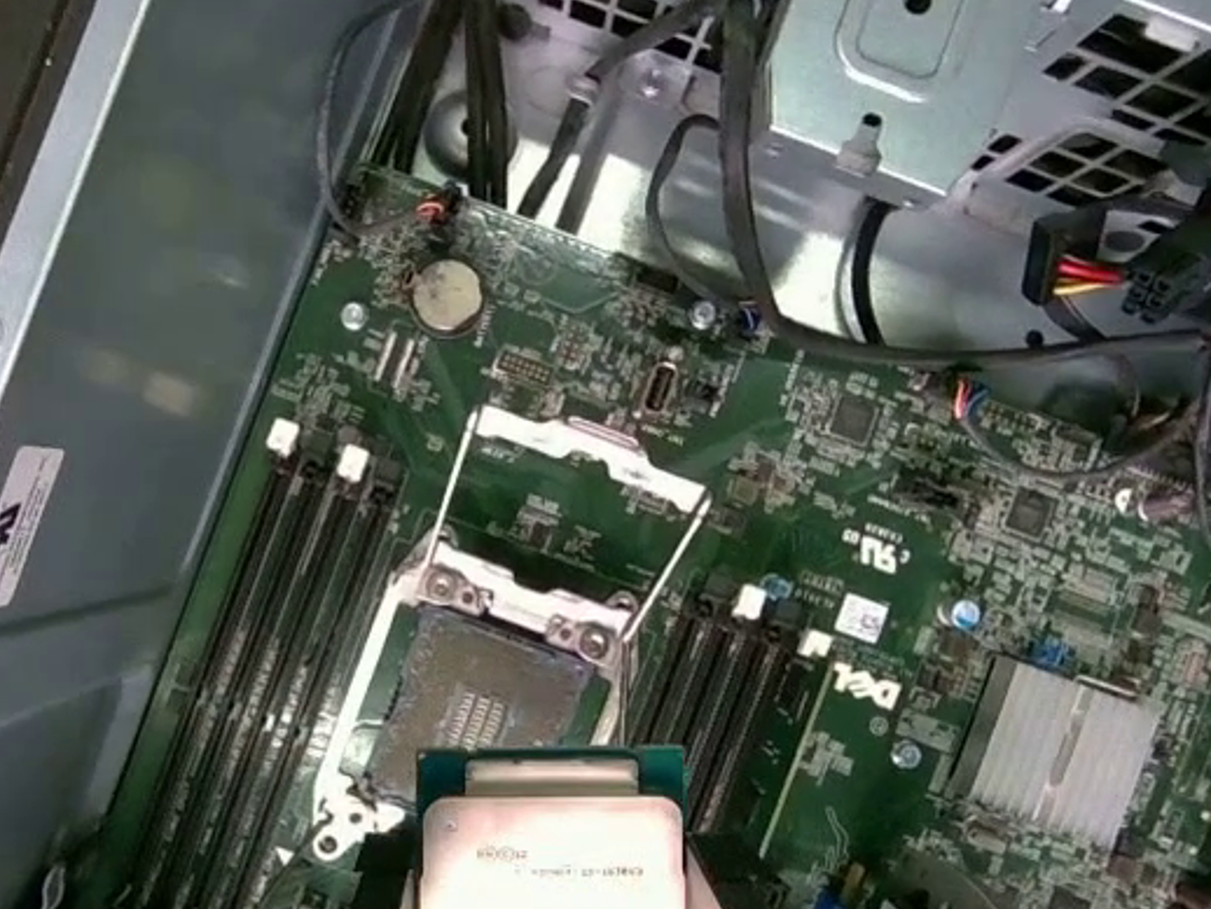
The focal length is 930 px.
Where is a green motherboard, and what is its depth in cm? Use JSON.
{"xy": [866, 583], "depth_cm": 26.8}
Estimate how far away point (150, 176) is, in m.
0.16
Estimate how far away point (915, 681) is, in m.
0.27
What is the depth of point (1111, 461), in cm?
26.1
